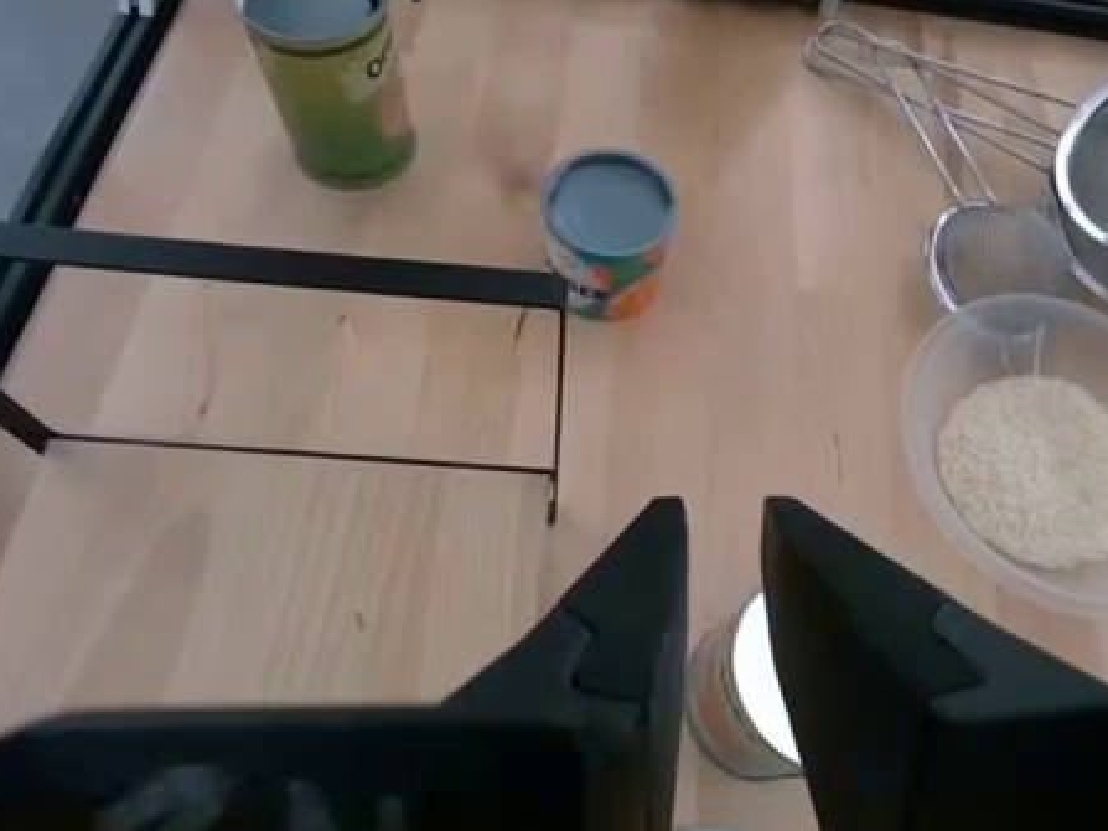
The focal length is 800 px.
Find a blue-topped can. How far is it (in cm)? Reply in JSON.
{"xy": [606, 189], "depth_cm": 38.9}
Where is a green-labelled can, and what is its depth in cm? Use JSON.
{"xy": [316, 23], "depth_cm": 35.8}
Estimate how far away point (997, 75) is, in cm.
53.7
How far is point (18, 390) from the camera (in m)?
0.369
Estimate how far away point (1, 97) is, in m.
0.437
